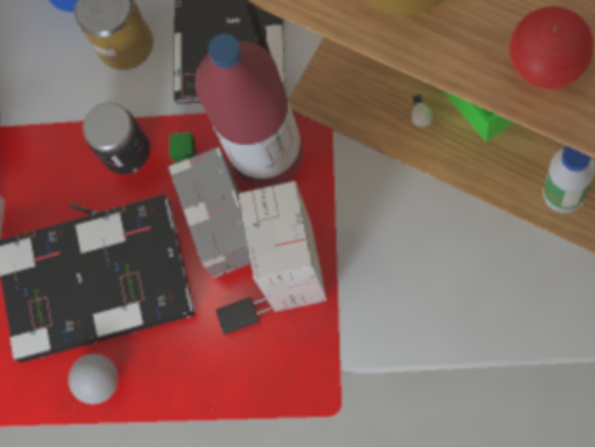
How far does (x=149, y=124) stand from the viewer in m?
1.457

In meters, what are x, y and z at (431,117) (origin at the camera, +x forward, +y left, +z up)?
(1.393, -0.159, 0.126)

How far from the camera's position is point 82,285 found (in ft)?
4.535

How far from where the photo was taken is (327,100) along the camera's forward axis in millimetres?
1432

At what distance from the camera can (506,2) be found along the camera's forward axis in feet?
3.717

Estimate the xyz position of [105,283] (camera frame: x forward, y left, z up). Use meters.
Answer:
(1.380, 0.228, -0.071)

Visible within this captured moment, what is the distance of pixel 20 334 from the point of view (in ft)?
4.509

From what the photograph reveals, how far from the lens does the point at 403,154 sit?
1.402 m

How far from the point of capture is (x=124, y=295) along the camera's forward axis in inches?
54.04

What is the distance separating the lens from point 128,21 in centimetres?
138.1

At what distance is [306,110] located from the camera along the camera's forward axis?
143.2cm
